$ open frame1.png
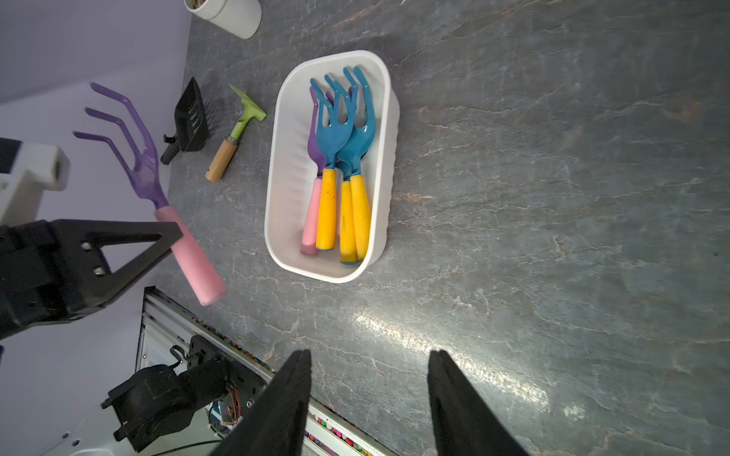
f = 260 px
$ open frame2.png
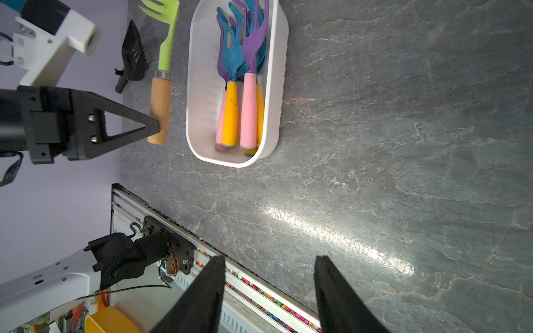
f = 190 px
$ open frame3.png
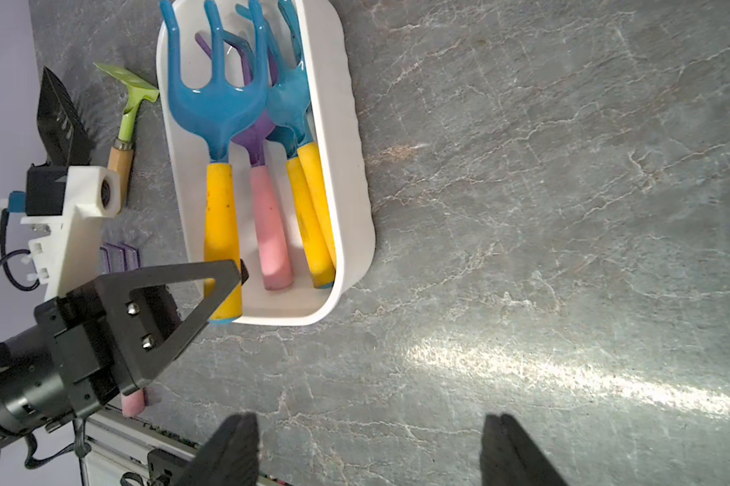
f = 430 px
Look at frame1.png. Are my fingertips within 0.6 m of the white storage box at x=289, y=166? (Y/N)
Y

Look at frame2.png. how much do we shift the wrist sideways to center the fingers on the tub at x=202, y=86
0.119 m to the left

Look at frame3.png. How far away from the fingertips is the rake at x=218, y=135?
0.246 m

